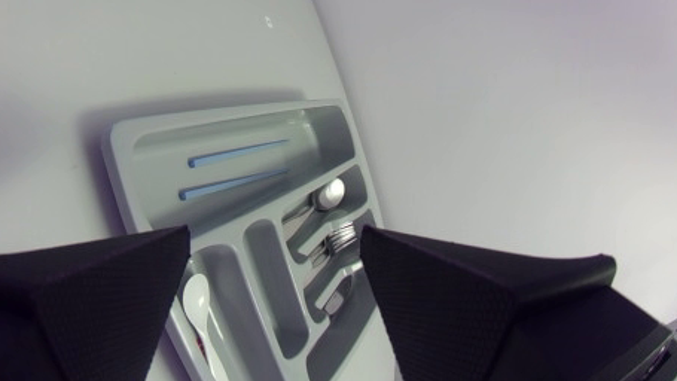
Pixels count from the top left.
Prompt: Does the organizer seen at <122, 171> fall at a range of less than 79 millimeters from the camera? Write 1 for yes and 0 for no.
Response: 0

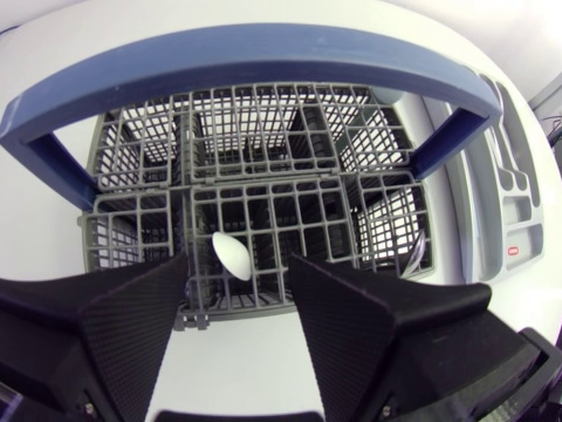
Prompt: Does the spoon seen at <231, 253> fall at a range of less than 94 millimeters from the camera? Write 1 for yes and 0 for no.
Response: 0

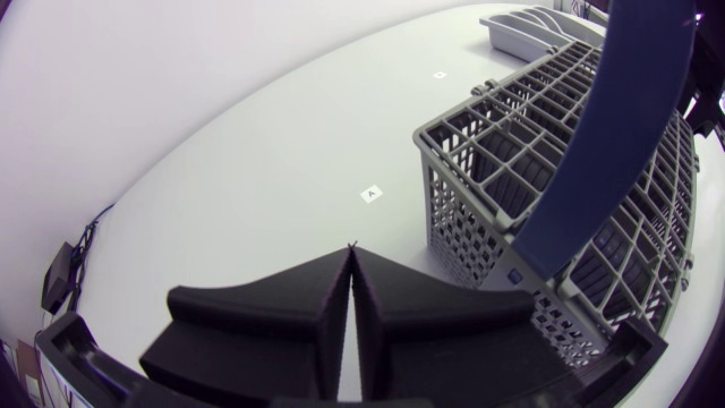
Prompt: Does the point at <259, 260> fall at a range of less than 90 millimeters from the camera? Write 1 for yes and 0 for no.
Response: 0

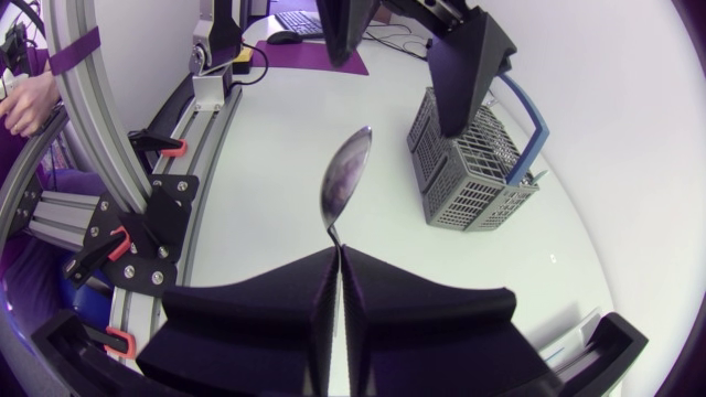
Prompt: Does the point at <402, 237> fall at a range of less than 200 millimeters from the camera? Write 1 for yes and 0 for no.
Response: 0

